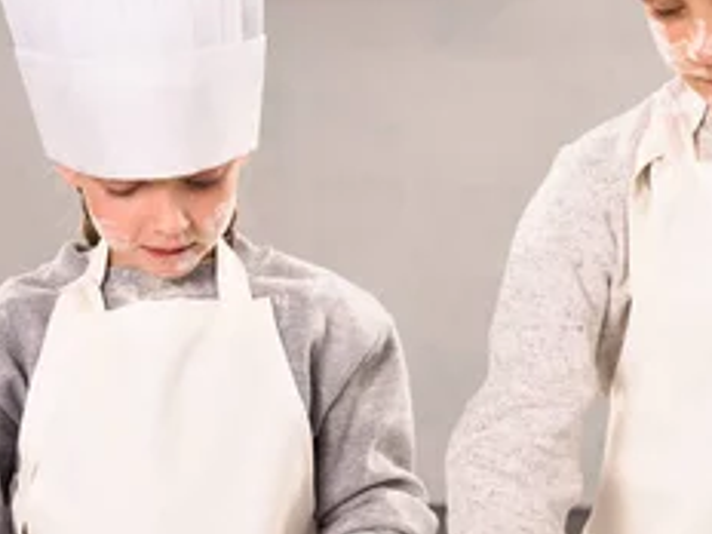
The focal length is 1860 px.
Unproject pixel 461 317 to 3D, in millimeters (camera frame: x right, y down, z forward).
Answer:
(222, 106, 3904)

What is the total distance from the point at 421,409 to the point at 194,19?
2750 millimetres

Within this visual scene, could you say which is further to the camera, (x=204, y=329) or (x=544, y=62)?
(x=544, y=62)

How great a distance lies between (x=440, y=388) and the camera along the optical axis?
155 inches

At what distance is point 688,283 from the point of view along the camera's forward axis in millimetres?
1252

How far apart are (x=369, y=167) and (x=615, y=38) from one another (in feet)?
1.86

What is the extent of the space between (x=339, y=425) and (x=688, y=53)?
41cm

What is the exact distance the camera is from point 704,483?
126 cm

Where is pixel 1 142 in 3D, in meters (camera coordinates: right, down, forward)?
(-0.74, -0.26, 3.95)

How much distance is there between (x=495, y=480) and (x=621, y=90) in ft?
8.59

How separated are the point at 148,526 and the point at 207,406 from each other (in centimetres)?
10

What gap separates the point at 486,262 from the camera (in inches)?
153

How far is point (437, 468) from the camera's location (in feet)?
12.9

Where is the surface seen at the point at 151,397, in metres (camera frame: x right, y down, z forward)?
(-0.15, 0.09, 1.35)

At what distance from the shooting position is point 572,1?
12.3 feet

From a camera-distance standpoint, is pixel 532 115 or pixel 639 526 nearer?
pixel 639 526

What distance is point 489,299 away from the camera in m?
3.87

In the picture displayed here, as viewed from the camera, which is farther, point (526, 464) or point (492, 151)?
point (492, 151)

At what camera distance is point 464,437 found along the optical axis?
1258 millimetres

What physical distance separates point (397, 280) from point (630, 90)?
0.62 metres

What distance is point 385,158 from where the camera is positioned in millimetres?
3865
